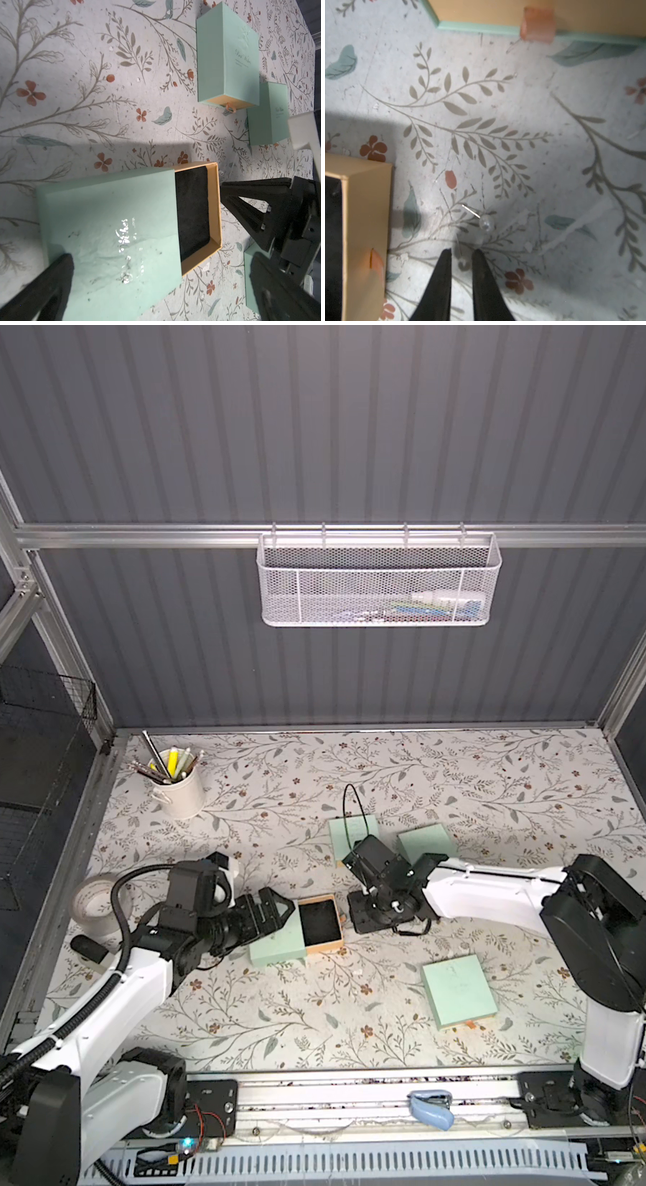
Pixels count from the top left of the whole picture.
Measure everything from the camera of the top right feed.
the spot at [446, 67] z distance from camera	0.089 m.
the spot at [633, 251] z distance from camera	0.095 m.
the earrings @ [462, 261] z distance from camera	0.102 m.
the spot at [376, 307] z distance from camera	0.098 m.
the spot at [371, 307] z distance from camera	0.093 m.
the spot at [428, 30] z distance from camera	0.088 m.
